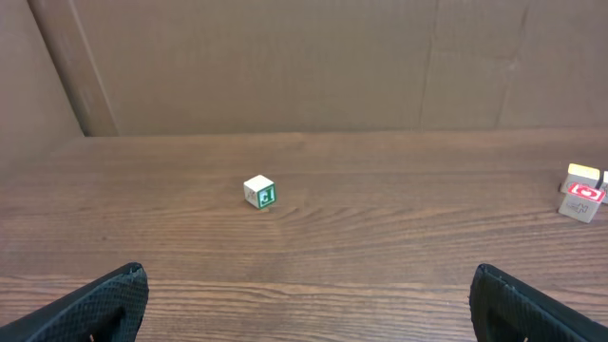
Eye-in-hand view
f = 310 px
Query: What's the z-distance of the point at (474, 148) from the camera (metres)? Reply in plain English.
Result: The distance from the camera to the point at (474, 148) is 0.519m.
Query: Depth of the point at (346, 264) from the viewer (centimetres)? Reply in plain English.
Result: The point at (346, 264) has a depth from the camera of 31.5cm.
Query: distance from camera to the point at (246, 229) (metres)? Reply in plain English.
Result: In camera coordinates, the point at (246, 229) has a depth of 0.371m.
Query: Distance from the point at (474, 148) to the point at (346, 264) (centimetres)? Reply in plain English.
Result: The distance from the point at (346, 264) to the point at (474, 148) is 34.5cm.
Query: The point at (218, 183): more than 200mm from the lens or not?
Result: Yes
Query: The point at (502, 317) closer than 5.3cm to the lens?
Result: No
